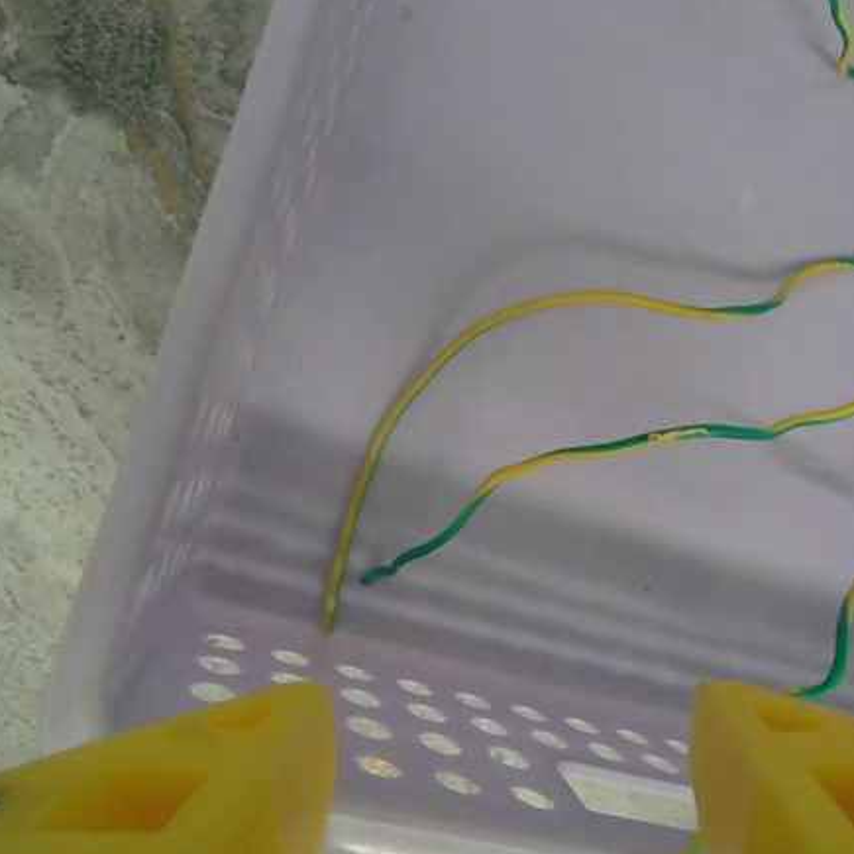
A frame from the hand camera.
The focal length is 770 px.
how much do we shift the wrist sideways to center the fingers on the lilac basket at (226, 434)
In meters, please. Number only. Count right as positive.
-0.070
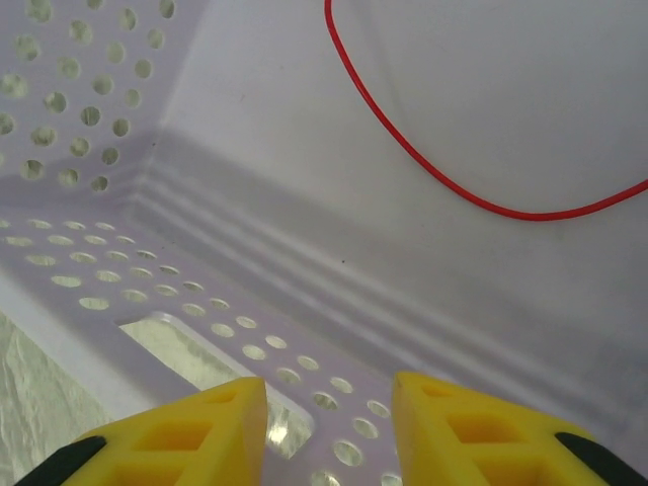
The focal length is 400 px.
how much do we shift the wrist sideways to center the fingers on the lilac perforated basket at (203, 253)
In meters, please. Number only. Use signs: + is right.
-0.060
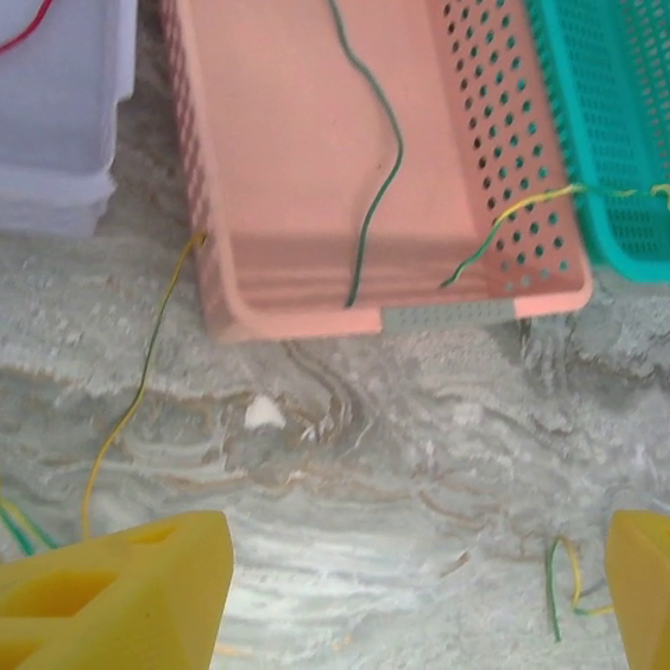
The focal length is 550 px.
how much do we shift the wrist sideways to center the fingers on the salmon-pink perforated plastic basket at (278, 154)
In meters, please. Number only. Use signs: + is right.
-0.082
